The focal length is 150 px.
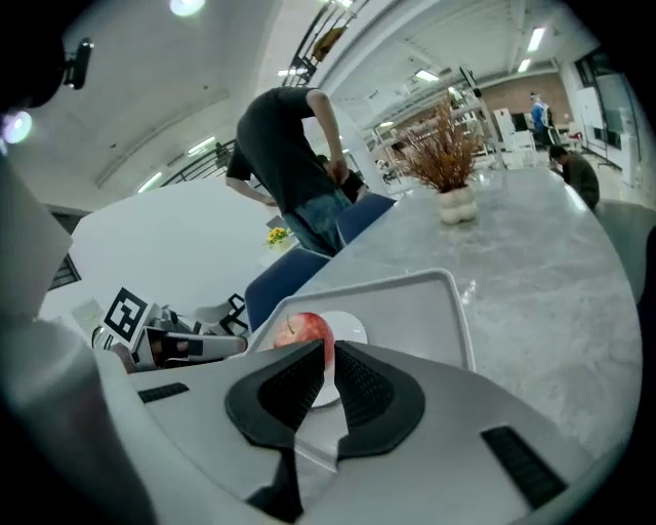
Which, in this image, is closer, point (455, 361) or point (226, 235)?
point (455, 361)

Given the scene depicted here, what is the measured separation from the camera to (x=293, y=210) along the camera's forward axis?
735 mm

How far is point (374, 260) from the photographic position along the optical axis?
382mm

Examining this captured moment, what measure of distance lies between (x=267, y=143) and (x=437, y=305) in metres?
0.865

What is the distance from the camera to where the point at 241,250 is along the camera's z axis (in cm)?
244.6

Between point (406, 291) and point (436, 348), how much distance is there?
101mm

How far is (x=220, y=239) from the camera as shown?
2.237m

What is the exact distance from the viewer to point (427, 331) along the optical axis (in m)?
0.165

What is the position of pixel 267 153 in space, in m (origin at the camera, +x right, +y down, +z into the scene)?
(-0.295, -0.533, 0.613)

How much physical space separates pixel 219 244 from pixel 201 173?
8.022 feet

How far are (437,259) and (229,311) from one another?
159.9cm

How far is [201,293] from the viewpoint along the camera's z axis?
2.083 metres

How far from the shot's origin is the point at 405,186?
2.537m

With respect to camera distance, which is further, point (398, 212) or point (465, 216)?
point (398, 212)

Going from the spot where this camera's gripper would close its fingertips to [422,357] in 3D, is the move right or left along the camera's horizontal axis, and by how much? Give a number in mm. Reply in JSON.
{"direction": "right", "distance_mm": 113}

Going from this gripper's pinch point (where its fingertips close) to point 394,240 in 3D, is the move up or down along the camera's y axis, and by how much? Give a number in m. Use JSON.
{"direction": "up", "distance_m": 0.124}

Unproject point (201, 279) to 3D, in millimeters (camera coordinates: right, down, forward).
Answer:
(-2056, 219, 2080)

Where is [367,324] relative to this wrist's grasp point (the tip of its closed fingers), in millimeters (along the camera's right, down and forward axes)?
(66, 38, 121)

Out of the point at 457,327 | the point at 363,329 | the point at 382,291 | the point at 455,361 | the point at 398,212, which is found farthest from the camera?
the point at 398,212

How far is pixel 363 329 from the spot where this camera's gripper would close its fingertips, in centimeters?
13.6

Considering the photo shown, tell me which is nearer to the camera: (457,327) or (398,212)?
(457,327)

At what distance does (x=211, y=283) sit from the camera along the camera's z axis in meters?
2.180

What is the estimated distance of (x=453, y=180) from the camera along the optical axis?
25.9 cm

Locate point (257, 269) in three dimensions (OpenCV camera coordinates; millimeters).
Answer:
(-1277, 61, 2626)

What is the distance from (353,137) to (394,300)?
294.8 cm

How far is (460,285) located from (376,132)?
3198 millimetres

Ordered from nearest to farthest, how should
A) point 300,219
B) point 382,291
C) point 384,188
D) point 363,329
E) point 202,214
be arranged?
point 363,329
point 382,291
point 300,219
point 202,214
point 384,188
